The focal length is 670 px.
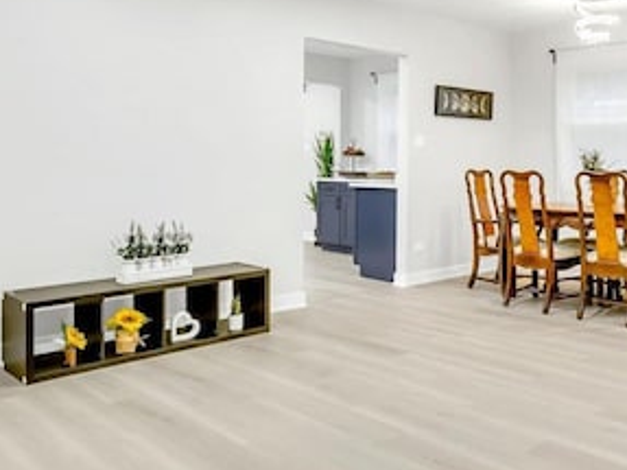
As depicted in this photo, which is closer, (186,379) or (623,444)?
(623,444)

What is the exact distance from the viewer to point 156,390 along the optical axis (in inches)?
141

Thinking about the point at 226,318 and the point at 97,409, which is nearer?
the point at 97,409

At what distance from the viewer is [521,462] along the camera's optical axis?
2.53 meters

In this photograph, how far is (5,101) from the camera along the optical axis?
13.2 ft

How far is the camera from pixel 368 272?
6803 millimetres

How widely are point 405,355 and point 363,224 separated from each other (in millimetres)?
2973

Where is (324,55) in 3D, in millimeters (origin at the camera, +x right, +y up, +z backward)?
(189, 2537, -9289)

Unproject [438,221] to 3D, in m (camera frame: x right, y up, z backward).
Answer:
(1.27, 0.14, -6.58)

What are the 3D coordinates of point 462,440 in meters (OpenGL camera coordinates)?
(0.63, -0.85, -2.76)

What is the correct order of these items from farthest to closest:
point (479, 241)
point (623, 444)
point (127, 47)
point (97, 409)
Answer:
1. point (479, 241)
2. point (127, 47)
3. point (97, 409)
4. point (623, 444)

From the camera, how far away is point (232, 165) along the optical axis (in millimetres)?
4978

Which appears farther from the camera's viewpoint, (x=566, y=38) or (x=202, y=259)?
(x=566, y=38)

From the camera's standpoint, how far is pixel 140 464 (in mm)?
2702

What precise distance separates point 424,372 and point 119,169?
2337 millimetres

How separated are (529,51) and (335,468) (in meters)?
5.60

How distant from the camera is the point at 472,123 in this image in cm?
675

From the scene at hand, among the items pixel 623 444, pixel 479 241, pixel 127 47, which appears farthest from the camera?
pixel 479 241

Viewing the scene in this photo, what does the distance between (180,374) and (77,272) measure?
1046mm

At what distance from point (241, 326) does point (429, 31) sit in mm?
3460

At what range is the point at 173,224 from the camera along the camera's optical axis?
4.72m

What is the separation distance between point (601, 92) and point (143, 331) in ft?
15.5

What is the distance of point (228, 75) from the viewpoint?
4.89 m
